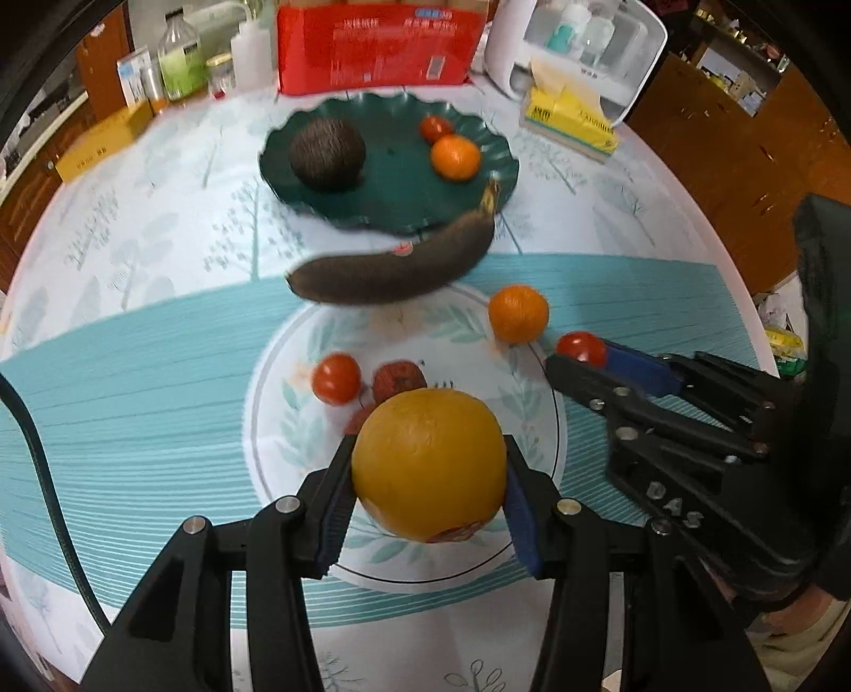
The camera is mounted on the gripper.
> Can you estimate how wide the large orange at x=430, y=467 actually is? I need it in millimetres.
48 mm
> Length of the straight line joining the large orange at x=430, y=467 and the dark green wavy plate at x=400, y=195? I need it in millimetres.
233 mm
